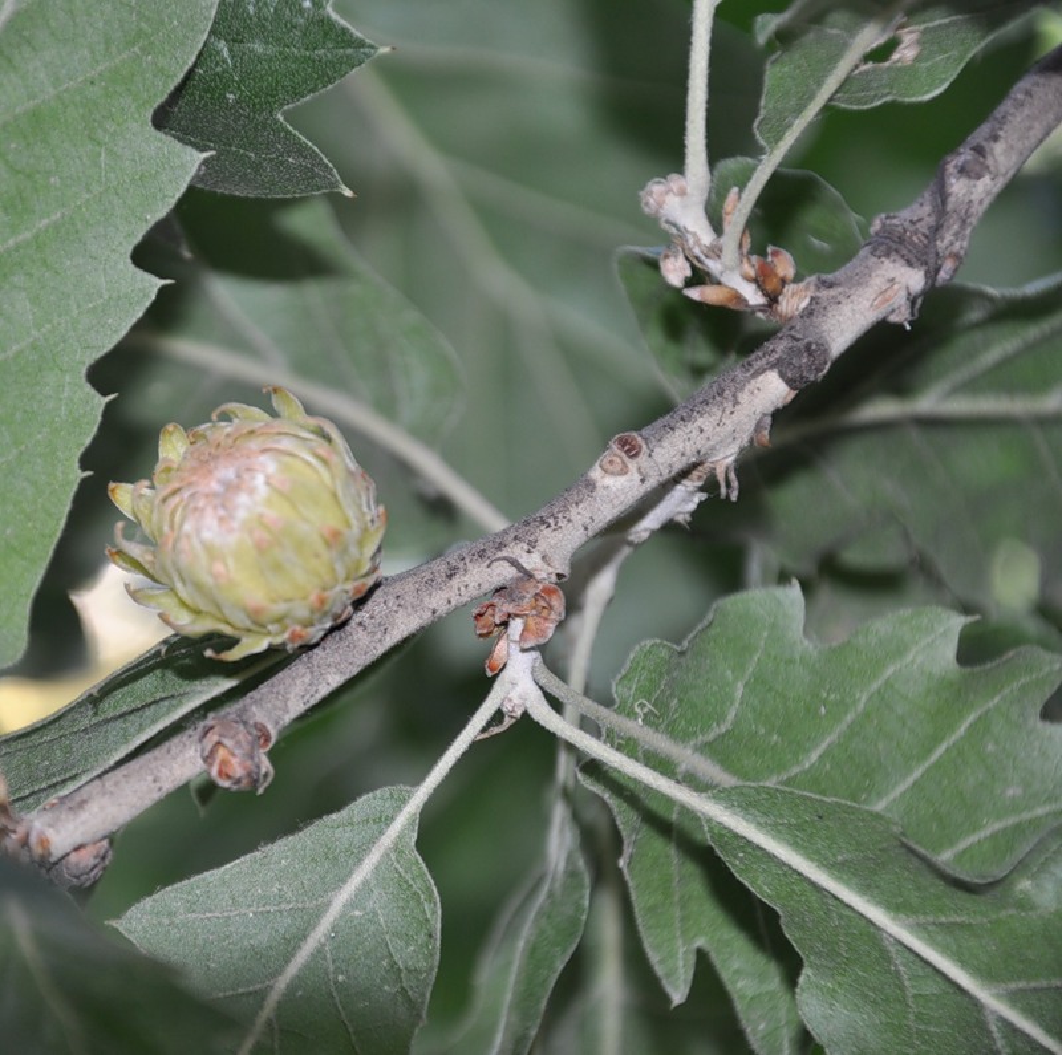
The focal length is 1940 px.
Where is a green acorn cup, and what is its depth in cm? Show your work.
Pixel: (254, 528)
Edge pixels: (108, 550), (384, 510)
Span in pixels = sqrt((384 - 108)^2 + (550 - 510)^2) = 279 px
Real span ≈ 1.8 cm
Distance from the camera = focal length * real span / span in pixels = 1940 * 1.8 / 279 = 12.5 cm
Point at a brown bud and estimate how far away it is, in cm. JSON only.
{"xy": [236, 754], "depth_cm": 12.8}
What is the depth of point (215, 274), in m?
0.18
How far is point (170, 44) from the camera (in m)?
0.13
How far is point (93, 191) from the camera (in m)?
0.13
